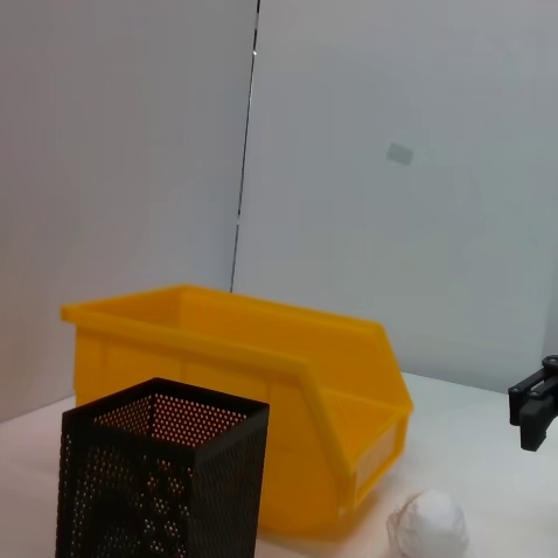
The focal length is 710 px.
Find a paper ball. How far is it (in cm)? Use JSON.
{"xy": [429, 527], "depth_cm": 43.1}
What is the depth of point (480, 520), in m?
0.52
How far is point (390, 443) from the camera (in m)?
0.52
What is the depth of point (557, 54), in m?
0.82
